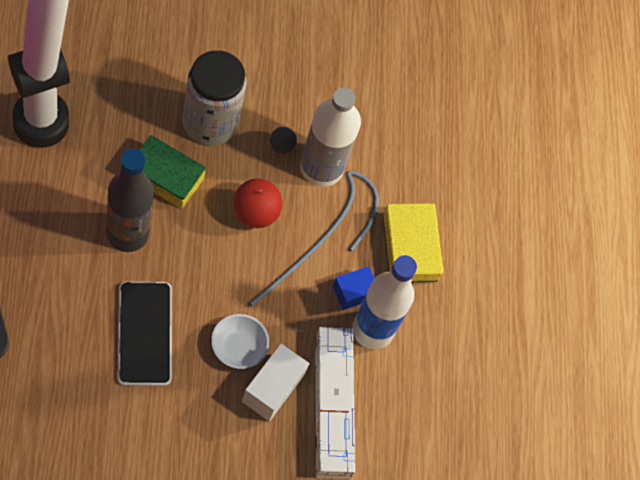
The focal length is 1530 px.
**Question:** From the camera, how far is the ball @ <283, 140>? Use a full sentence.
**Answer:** The scene depth at the ball @ <283, 140> is 2.19 m.

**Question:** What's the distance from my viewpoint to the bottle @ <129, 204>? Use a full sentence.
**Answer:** The bottle @ <129, 204> is at a depth of 1.99 m.

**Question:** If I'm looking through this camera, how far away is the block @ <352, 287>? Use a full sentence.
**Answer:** The block @ <352, 287> lies at roughly 2.12 m from the camera.

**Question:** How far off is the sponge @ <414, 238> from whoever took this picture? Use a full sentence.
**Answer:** By my estimate, the sponge @ <414, 238> is 2.16 m from the camera.

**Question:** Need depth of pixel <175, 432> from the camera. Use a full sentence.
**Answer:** In this image, the depth of pixel <175, 432> is roughly 2.04 m.

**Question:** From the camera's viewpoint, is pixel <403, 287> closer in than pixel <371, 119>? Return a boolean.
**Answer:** True

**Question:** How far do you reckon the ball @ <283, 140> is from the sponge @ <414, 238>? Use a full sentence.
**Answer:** The Euclidean distance from the ball @ <283, 140> to the sponge @ <414, 238> measures 0.24 m.

